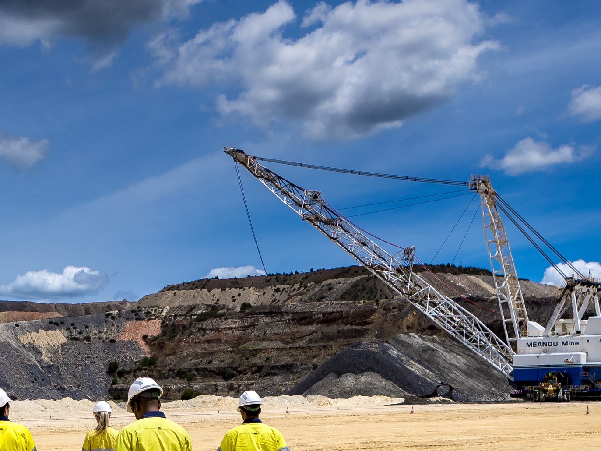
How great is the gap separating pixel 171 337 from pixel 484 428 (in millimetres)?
46286

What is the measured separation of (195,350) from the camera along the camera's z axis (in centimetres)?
7035

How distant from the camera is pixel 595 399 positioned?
156ft

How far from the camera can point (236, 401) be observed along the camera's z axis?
48.8 meters

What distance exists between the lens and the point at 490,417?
3715 cm

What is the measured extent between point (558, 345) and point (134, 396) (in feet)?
149

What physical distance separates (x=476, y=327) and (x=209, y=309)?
26.9 metres

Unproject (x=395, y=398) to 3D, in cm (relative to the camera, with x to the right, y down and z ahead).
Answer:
(519, 976, 4984)

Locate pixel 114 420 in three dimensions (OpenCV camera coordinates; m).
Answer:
(-7.29, 7.68, 33.35)

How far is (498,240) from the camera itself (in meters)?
58.3

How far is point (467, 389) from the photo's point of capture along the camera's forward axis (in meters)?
54.5

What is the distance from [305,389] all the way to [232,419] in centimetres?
1542

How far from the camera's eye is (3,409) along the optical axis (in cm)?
712

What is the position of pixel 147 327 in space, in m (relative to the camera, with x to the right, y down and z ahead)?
(-13.65, 9.11, 76.47)

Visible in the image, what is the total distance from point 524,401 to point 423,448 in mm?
26366

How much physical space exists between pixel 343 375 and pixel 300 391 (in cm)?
291

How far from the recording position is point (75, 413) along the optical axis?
4415 cm

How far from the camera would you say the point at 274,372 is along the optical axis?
6416cm
